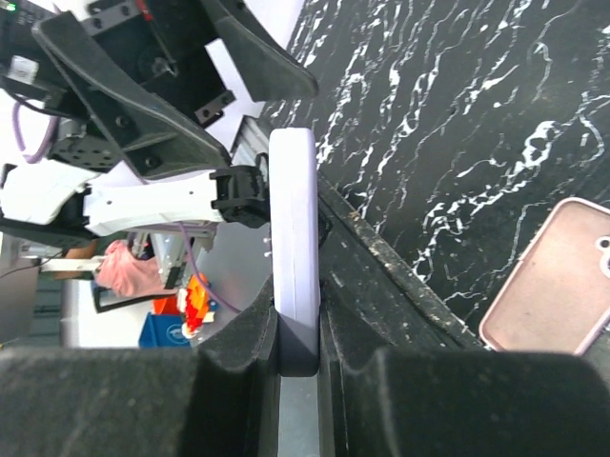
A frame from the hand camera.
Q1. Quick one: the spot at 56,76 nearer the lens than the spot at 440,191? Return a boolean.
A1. true

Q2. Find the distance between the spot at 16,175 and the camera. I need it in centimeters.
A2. 43.1

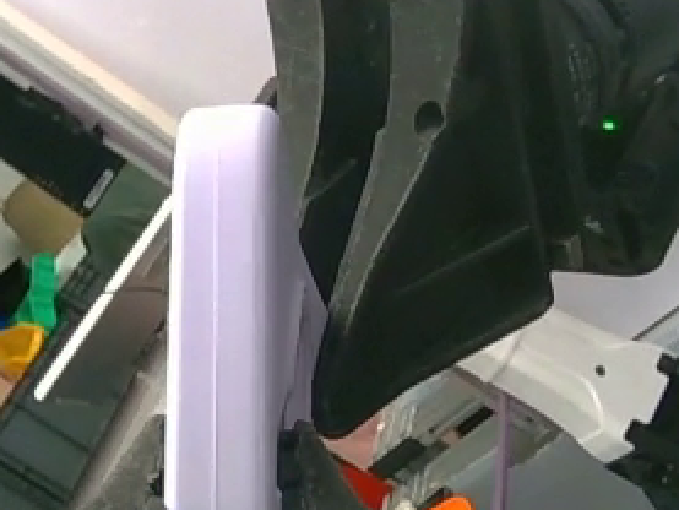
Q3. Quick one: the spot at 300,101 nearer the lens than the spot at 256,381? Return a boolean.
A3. false

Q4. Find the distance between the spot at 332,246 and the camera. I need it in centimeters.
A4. 26.0

